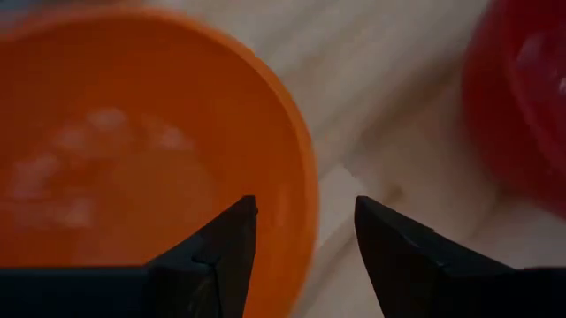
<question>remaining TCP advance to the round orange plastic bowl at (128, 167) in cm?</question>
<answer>8.8</answer>
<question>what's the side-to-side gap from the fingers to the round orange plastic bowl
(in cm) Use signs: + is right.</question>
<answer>-12.0</answer>
